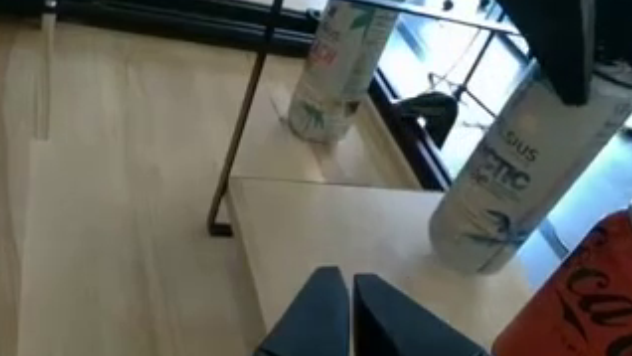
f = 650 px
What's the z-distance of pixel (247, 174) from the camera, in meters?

0.502

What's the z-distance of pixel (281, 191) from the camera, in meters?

0.426

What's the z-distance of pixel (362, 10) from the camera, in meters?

0.489

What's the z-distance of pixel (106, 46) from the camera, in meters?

0.577

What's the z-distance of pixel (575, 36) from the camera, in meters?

0.299

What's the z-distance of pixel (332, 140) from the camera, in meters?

0.567

